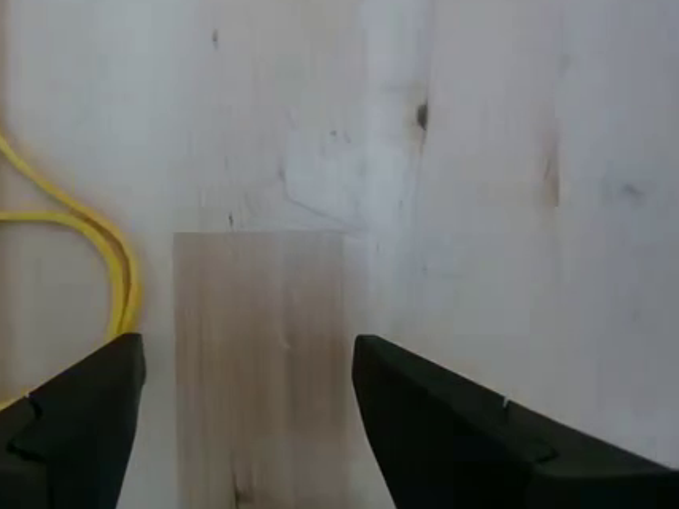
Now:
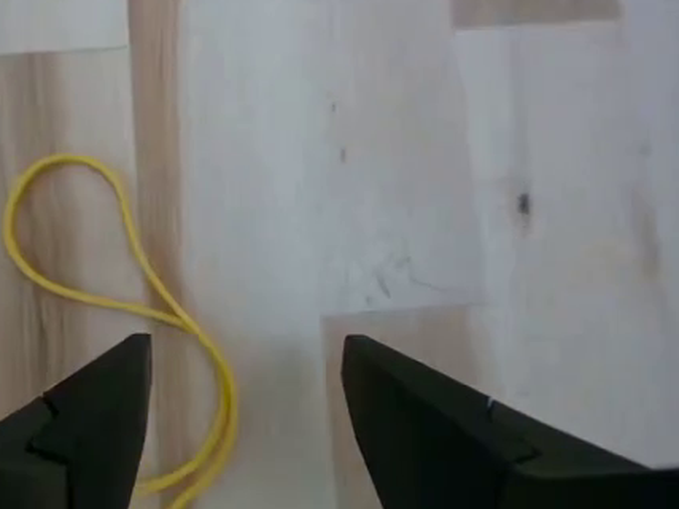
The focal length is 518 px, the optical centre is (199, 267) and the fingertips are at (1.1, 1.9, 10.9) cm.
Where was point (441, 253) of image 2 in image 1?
[322, 169]
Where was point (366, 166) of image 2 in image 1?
[242, 59]
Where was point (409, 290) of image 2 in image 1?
[280, 210]
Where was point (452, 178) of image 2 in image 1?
[343, 79]
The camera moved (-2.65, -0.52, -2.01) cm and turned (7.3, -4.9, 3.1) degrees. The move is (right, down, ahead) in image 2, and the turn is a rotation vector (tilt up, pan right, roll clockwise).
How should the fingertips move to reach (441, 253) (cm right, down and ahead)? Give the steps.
Match in image 1: (322, 169)
Lens distortion: small
Without the rotation = (322, 169) rotated by (-7.3, 4.9, -3.1) degrees = (364, 227)
Parallax in x = 364 - 441 = -77 px
Pixels from centre = 364 - 199 = 165 px
Depth = (focal length · move right - pixels from centre · move ahead) / parallax = (518 · (-2.65) - 165 · (-2.01)) / (-77) = (-1372.7 - (-331.65)) / (-77) = -1041.05 / (-77) = 13.5 cm
Right of the camera = (x - centre x) · depth / focal length = (441 - 199) · 13.5 / 518 = 6.3 cm
Down from the camera = (y - centre y) · depth / focal length = (253 - 267) · 13.5 / 518 = -0.4 cm
From the fingertips = (right, down, depth) - fingertips = (6.3, -0.4, 13.5) - (1.1, 1.9, 10.9) = (5.2, -2.3, 2.6) cm
Is that point where the fingertips would close? no
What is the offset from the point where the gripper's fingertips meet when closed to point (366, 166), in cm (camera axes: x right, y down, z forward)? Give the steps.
Match in image 1: (242, 59)
Lens distortion: small
Without the rotation = (242, 59) rotated by (-7.3, 4.9, -3.1) degrees = (275, 128)
Parallax in x = 275 - 366 = -91 px
Pixels from centre = 275 - 199 = 76 px
Depth = (focal length · move right - pixels from centre · move ahead) / parallax = (518 · (-2.65) - 76 · (-2.01)) / (-91) = (-1372.7 - (-152.76)) / (-91) = -1219.94 / (-91) = 13.4 cm
Right of the camera = (x - centre x) · depth / focal length = (366 - 199) · 13.4 / 518 = 4.3 cm
Down from the camera = (y - centre y) · depth / focal length = (166 - 267) · 13.4 / 518 = -2.6 cm
From the fingertips = (right, down, depth) - fingertips = (4.3, -2.6, 13.4) - (1.1, 1.9, 10.9) = (3.2, -4.5, 2.5) cm
Is that point where the fingertips would close? no
